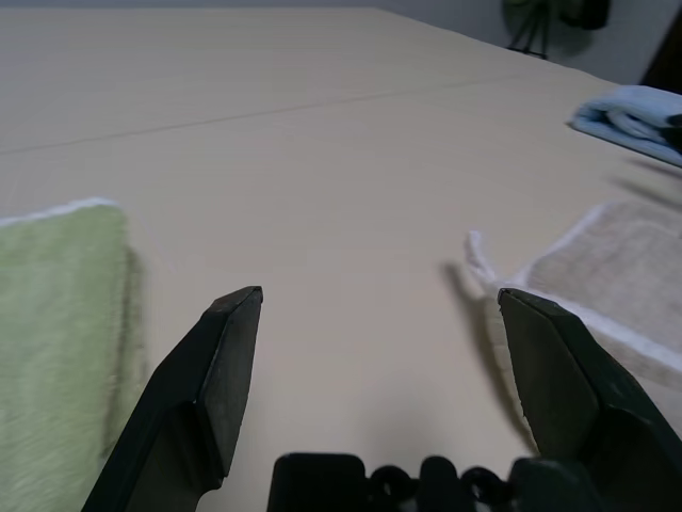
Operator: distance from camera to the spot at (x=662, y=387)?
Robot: ~22.2 centimeters
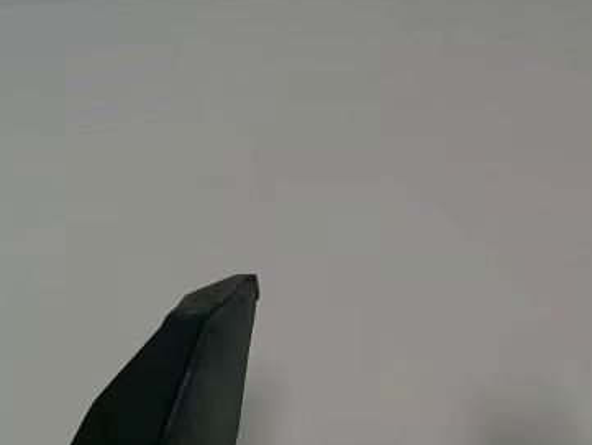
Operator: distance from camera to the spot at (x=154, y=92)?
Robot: ~29.9 centimeters
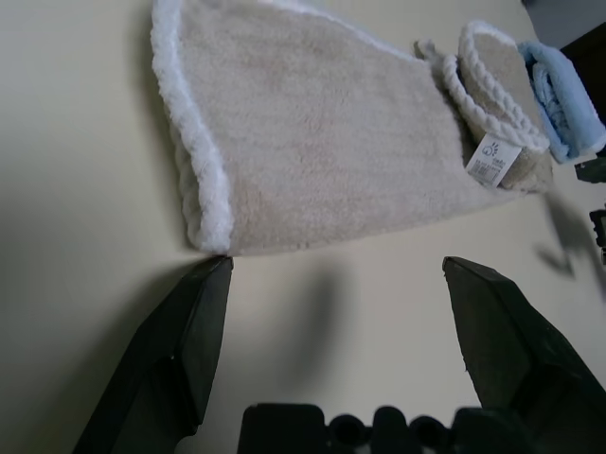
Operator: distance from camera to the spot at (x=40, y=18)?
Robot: ~11.8 centimeters
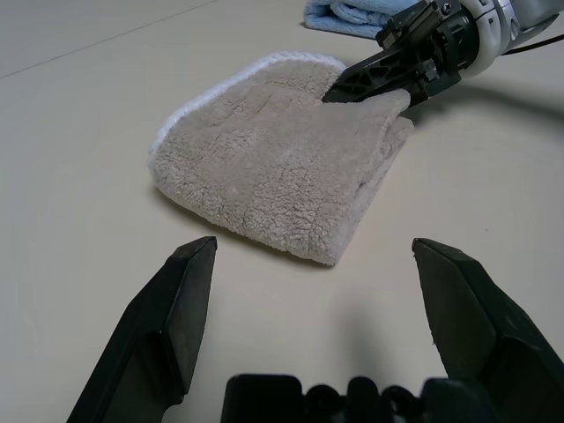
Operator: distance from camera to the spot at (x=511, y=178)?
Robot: ~25.4 centimeters
